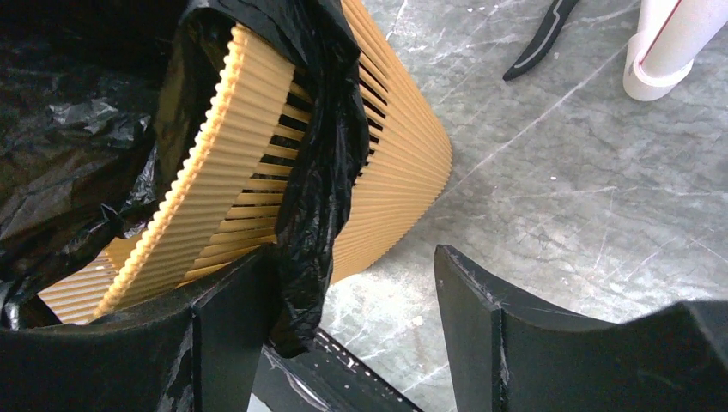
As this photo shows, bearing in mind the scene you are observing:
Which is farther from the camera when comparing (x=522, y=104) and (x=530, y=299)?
(x=522, y=104)

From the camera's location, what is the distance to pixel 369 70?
0.472 feet

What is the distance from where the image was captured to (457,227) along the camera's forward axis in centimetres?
35.4

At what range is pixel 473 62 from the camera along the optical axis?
0.353 m

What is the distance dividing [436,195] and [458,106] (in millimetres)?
89

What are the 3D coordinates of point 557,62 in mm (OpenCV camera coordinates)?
(164, -125, 324)

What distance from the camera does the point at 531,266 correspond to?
0.325 meters

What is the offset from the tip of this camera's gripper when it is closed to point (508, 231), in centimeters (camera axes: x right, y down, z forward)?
(13.0, 0.6, 18.5)

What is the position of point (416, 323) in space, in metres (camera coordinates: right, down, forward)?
(0.045, 0.117, 0.366)

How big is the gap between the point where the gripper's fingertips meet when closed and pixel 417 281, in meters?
0.231

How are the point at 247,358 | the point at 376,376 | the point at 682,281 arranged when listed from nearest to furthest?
the point at 247,358 < the point at 682,281 < the point at 376,376

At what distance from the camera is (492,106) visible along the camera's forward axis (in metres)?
0.345

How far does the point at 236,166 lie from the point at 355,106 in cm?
3.8

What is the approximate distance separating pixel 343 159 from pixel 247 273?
4.6 centimetres

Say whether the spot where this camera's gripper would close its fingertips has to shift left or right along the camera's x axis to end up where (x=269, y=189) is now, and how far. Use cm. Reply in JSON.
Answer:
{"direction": "left", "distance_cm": 2.6}

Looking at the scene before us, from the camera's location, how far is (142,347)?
61mm

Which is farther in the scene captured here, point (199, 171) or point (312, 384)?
point (312, 384)

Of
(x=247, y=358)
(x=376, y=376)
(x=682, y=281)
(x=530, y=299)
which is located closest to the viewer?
(x=530, y=299)

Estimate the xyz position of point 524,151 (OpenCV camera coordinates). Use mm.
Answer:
(138, -47, 332)

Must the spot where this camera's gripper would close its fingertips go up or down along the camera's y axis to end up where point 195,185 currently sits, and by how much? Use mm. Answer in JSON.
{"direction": "up", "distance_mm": 23}

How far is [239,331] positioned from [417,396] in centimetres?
30.8

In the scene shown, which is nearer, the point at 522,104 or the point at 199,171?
the point at 199,171

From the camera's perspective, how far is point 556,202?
0.320 m

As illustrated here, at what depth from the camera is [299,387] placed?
0.412m

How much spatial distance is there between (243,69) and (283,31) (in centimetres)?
1.4

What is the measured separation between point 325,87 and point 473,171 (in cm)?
26.8

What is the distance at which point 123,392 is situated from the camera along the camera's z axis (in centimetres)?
5.9
